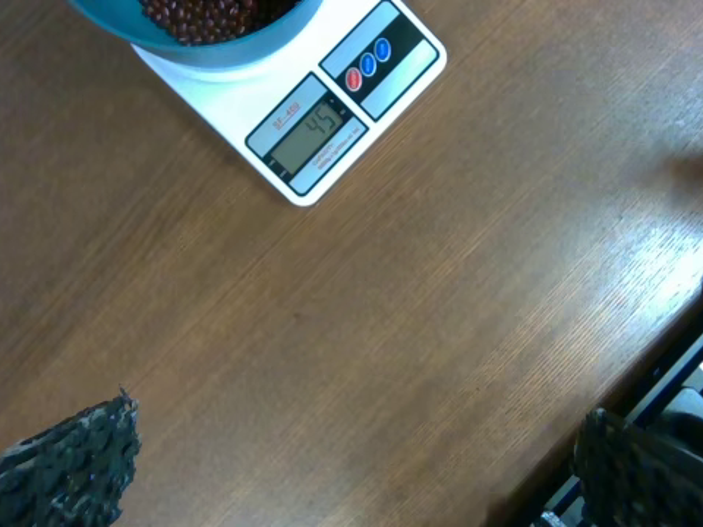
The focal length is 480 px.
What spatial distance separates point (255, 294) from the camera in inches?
13.54

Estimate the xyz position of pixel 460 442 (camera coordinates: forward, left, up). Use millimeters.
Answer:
(341, -79, -130)

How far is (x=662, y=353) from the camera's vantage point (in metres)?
0.342

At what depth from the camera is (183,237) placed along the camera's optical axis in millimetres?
346

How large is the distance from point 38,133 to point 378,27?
0.256 m

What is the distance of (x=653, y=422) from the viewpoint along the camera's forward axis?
323mm

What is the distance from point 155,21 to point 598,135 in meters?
0.316

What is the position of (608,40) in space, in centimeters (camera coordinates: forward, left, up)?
(34.7, -19.2, 16.7)

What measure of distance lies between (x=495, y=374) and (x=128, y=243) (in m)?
0.282

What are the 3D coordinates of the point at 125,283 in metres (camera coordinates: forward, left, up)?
(0.345, 0.162, -0.014)

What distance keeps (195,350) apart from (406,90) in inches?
9.34

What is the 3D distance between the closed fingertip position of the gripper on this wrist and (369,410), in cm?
25.7

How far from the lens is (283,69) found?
325 mm

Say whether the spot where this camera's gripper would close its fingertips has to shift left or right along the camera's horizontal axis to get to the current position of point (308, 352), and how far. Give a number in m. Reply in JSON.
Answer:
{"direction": "left", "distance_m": 0.033}

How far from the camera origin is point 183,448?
0.342 m

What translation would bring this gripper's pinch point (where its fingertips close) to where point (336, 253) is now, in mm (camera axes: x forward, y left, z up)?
(249, 13, 41)

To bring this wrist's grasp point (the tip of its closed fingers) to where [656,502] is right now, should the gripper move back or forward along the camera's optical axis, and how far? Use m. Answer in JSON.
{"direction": "back", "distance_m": 0.021}

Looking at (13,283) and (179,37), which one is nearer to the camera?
(179,37)

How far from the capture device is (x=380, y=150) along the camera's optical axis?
34.6 cm

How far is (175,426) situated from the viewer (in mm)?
342

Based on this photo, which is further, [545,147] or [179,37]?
[545,147]

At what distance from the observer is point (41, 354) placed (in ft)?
1.129

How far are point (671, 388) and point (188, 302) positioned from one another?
1.141 feet
